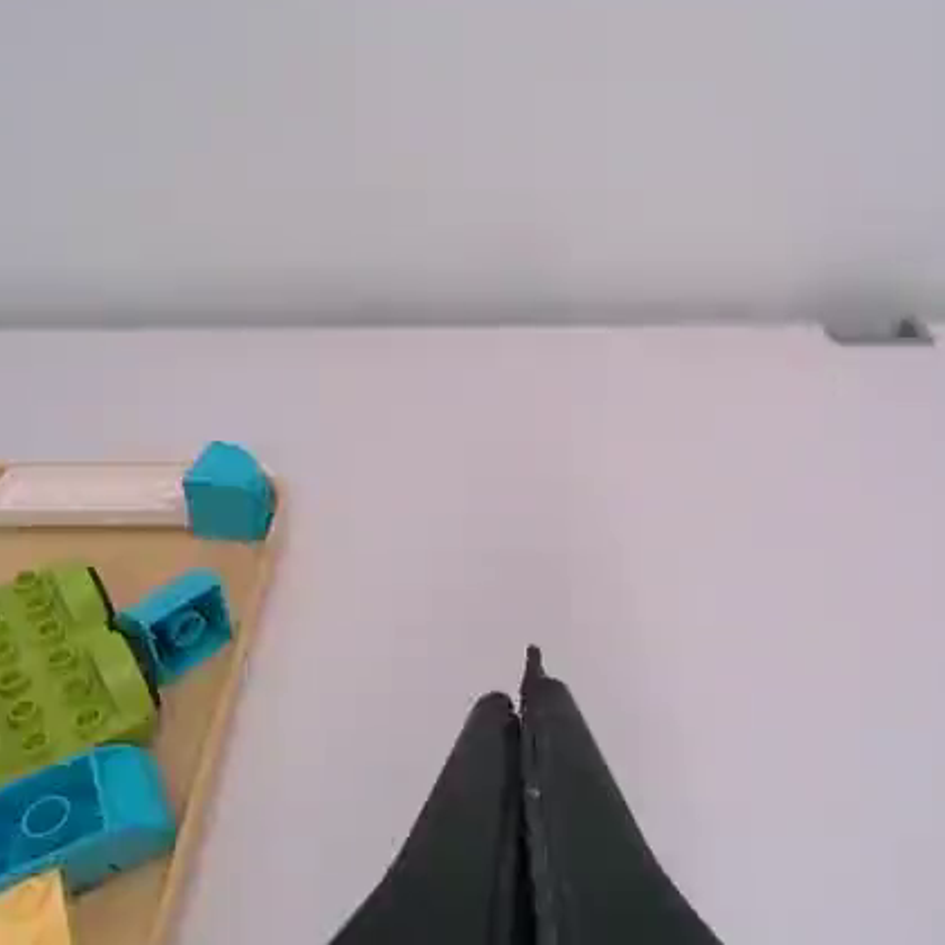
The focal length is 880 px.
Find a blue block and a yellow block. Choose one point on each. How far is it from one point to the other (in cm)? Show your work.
Blue block: pixel (91, 815), depth ≈ 25.9 cm
Yellow block: pixel (37, 898), depth ≈ 23.7 cm
Offset across the image ≈ 1.4 cm
Depth offset = 25.9 − 23.7 = 2.2 cm
Distance = √(offset across the image² + depth offset²) = √(1.4² + 2.2²) = 2.6 cm
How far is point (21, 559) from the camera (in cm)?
37.4
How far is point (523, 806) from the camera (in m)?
0.070
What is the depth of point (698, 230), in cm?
56.6
